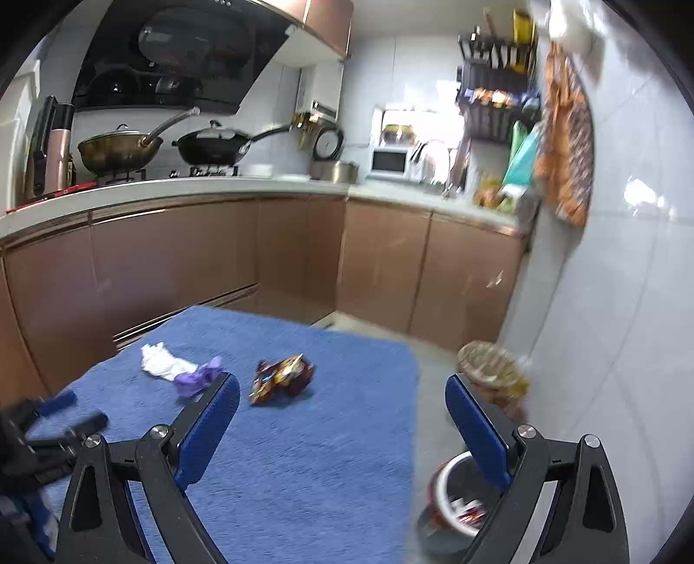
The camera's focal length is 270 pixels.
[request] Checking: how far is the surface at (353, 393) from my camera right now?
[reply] The picture puts the surface at (353, 393) at a depth of 44.0 centimetres.
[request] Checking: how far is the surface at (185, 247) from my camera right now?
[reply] The picture puts the surface at (185, 247) at a depth of 65.7 centimetres.
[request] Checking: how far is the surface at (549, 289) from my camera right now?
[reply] The picture puts the surface at (549, 289) at a depth of 79.9 centimetres.
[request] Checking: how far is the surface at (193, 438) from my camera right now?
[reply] The picture puts the surface at (193, 438) at a depth of 6.7 centimetres.
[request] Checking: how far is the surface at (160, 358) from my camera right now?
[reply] The picture puts the surface at (160, 358) at a depth of 40.3 centimetres.
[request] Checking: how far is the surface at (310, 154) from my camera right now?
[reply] The picture puts the surface at (310, 154) at a depth of 166.0 centimetres.
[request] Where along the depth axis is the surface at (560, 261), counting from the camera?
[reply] The surface at (560, 261) sits 74.4 centimetres from the camera.
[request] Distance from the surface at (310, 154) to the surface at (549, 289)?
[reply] The distance from the surface at (549, 289) to the surface at (310, 154) is 165.7 centimetres.
